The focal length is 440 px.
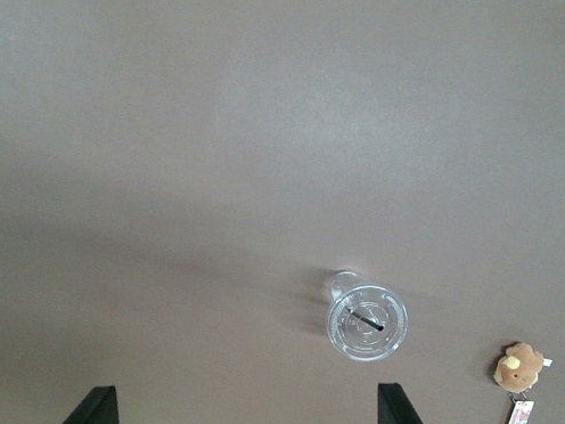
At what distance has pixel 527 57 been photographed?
0.639 metres

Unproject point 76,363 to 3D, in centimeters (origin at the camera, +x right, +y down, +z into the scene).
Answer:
(-32.0, 23.5, 66.8)

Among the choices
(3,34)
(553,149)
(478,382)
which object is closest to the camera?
(3,34)

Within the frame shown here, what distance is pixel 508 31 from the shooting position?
633mm

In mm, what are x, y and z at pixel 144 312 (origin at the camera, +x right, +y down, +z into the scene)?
(-211, 154, 663)

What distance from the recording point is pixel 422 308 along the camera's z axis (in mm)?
682

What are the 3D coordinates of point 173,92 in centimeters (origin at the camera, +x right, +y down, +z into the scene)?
(-15.3, -16.7, 62.3)

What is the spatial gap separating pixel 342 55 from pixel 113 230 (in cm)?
41.5

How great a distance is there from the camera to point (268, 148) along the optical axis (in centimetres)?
64.0

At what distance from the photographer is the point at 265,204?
650mm

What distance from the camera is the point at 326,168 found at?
0.647 m

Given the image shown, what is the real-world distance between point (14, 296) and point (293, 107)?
503mm

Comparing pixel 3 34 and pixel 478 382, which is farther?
pixel 478 382

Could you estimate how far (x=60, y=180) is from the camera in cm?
63.1

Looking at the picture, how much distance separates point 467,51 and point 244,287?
46.9 centimetres

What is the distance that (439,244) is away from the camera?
670 mm

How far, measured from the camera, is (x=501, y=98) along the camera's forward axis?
0.646 meters

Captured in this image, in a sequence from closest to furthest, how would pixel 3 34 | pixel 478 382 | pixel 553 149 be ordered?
1. pixel 3 34
2. pixel 553 149
3. pixel 478 382

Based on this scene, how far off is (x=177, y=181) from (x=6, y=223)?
259 millimetres

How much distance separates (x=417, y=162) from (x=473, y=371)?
35.0cm

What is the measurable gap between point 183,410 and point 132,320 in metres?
0.169

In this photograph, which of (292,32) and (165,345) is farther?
(165,345)

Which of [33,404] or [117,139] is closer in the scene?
[117,139]
